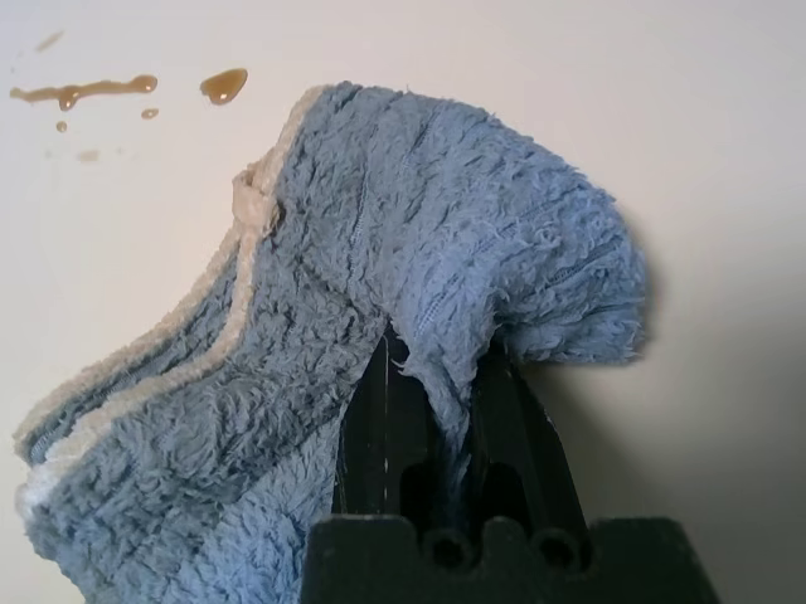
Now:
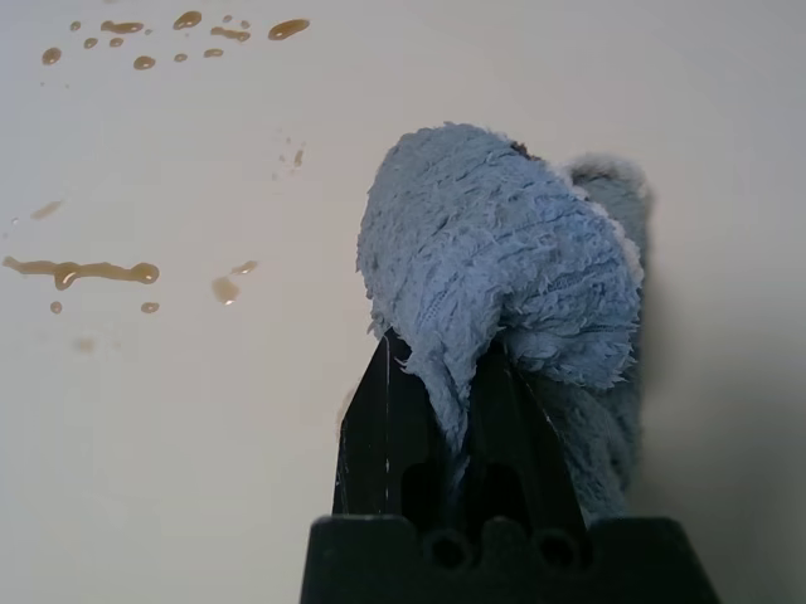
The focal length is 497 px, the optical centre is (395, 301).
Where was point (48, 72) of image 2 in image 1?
out of view
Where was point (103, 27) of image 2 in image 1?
out of view
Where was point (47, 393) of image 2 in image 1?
[55, 202]
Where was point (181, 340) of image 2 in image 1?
[181, 137]
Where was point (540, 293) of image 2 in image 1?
moved
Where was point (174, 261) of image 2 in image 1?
[172, 68]
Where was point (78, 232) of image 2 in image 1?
[80, 57]
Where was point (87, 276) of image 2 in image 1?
[89, 94]
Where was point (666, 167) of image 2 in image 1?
out of view
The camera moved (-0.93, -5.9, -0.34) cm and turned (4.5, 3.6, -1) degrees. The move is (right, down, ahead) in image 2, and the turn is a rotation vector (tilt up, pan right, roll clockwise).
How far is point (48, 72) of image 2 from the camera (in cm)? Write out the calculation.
Match in image 1: out of view, so can't triangulate
Estimated depth ~ 25.2 cm
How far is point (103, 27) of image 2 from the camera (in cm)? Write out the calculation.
Match in image 1: out of view, so can't triangulate
Estimated depth ~ 25.5 cm
